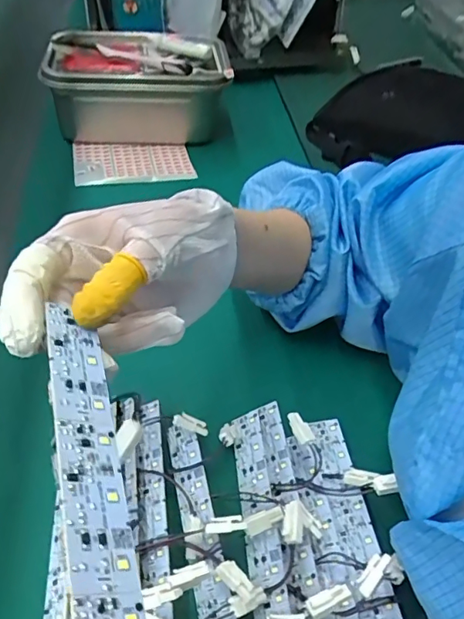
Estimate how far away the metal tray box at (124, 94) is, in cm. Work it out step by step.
Opposite edges: (38, 74), (232, 80)
Actual size ≈ 27.1 cm
Size in pixels = sqrt((232 - 38)^2 + (80 - 74)^2) = 194 px
Focal length ≈ 510 px
Depth = focal length * actual size / size in pixels = 510 * 27.1 / 194 = 71.2 cm
